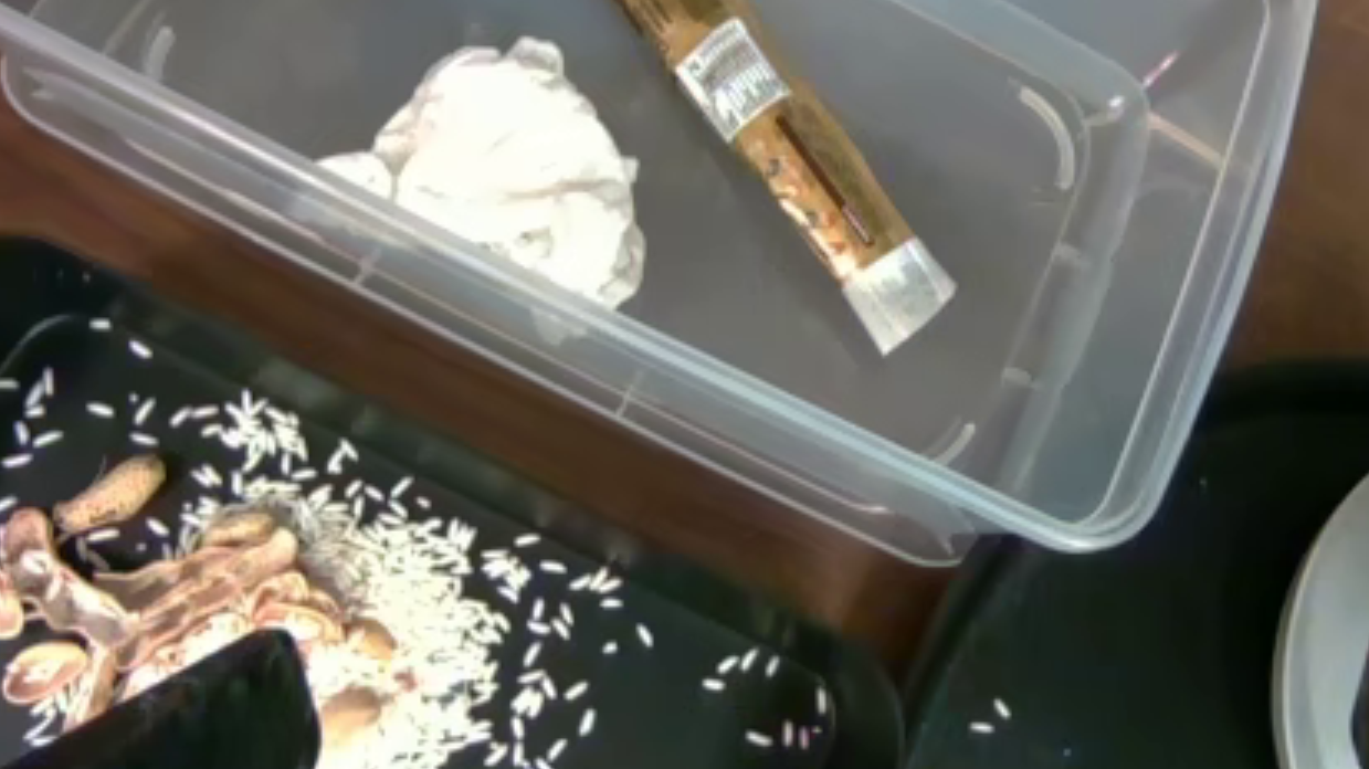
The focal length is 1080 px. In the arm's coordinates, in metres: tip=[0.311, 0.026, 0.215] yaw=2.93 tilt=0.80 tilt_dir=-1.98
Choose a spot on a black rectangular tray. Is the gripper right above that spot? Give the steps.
Black rectangular tray: at (4, 313)
Where the gripper would land: (680, 667)
Offset right in the picture ≈ -0.184 m
Offset up in the picture ≈ 0.087 m
Picture right, in the arm's axes = (cos(yaw), sin(yaw)) = (cos(2.93), sin(2.93)) = (-0.978, 0.210)
Picture up, in the arm's axes = (-sin(yaw), cos(yaw)) = (-0.210, -0.978)
Move = offset right · picture right + offset up · picture up = -0.184 · (-0.978, 0.210) + 0.087 · (-0.210, -0.978) = (0.162, -0.124) m
Target = tip + move = (0.311, 0.026) + (0.162, -0.124) = (0.473, -0.098) m
Distance to move = √(0.162² + (-0.124)²) = 0.204 m
Lined up (within 0.02 m)? 0.204 ≥ 0.02, so no
